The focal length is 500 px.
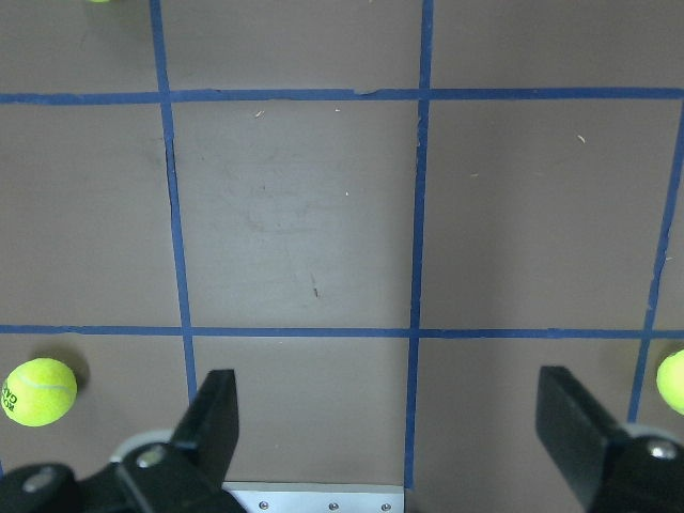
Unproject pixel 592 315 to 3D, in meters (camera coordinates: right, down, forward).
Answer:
(0.246, 0.062, 0.509)

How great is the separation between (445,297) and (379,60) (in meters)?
0.237

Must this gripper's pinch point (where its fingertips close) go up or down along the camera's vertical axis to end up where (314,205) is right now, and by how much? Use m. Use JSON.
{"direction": "up", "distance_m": 0.086}

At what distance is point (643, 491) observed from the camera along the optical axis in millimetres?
83

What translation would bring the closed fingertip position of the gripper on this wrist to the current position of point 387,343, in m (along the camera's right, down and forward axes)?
(0.027, 0.055, 0.365)

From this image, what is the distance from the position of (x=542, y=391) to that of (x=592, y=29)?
41.0 centimetres

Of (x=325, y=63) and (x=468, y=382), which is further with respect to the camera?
(x=468, y=382)

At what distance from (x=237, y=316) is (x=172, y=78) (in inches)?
9.43

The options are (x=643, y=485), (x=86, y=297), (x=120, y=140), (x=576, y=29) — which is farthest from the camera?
(x=86, y=297)

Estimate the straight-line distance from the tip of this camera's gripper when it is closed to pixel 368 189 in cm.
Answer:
33.7

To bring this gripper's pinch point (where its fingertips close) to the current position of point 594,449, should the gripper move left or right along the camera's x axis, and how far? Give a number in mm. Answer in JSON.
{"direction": "right", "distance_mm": 42}

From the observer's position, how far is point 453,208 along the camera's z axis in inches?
19.02

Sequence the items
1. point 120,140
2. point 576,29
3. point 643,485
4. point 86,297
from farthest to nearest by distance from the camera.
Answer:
point 86,297 → point 120,140 → point 576,29 → point 643,485

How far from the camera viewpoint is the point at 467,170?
472mm

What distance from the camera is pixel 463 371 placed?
0.530m

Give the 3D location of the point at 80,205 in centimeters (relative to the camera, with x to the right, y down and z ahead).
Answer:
(-26.6, -4.8, 49.3)

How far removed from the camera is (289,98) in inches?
18.09

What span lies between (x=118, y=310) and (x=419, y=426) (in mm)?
346

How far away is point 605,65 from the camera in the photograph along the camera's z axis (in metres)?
0.443

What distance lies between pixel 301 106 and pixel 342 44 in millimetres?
65

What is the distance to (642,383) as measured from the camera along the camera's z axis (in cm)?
52.8

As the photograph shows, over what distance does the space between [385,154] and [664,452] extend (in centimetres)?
39.9

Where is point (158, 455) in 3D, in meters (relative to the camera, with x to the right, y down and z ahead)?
(-0.038, 0.040, 0.099)

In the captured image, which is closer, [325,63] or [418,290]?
[325,63]

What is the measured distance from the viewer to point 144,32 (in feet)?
1.467

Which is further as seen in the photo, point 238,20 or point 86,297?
point 86,297

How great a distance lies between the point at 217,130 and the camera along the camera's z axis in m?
0.469
